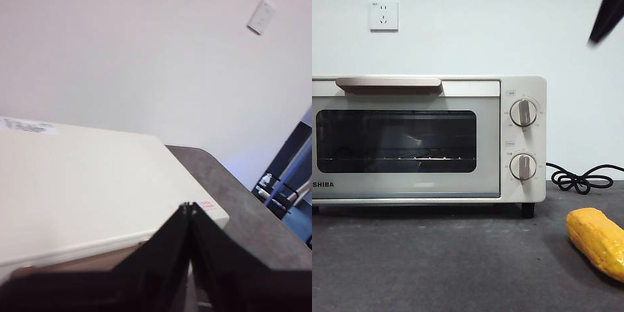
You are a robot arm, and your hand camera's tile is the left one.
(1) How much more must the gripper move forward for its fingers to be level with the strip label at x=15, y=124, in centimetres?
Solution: 23.2 centimetres along the approach axis.
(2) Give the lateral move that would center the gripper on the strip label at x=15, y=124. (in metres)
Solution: That's 0.198 metres to the left.
